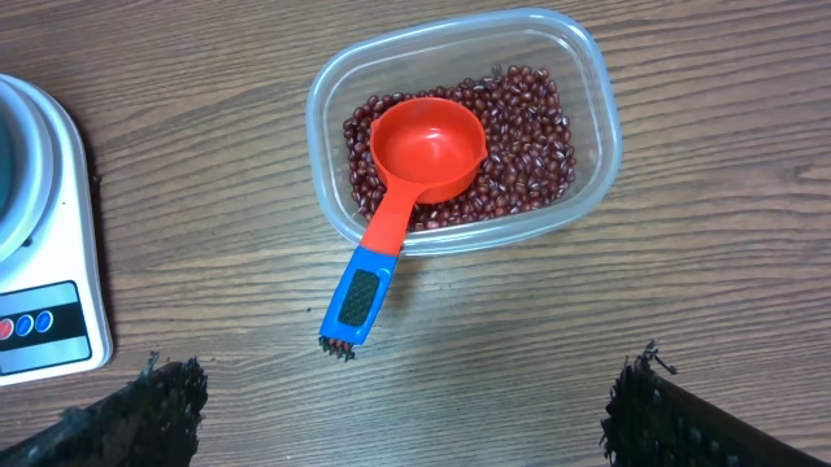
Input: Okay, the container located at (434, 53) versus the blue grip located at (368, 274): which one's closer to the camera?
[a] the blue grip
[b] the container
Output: a
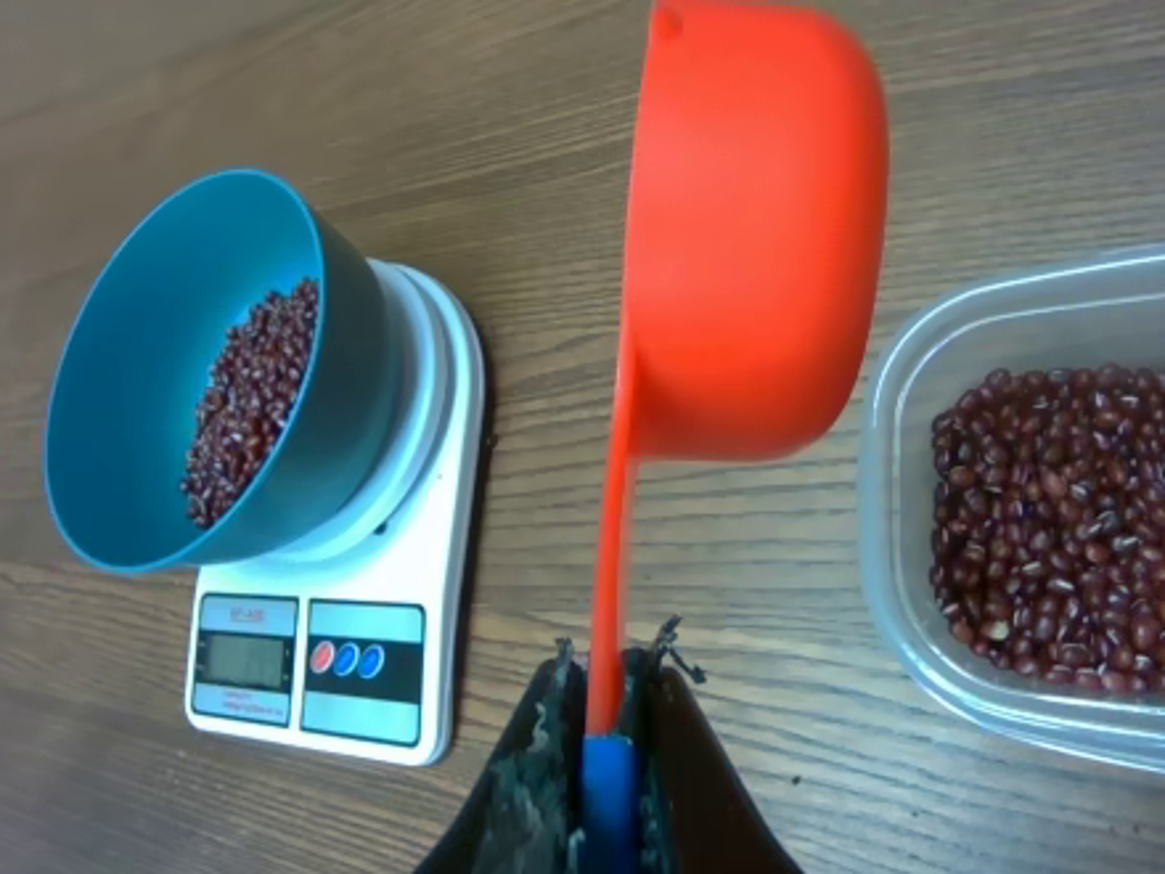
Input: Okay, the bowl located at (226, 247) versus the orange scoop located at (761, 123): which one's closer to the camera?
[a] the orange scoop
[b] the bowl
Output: a
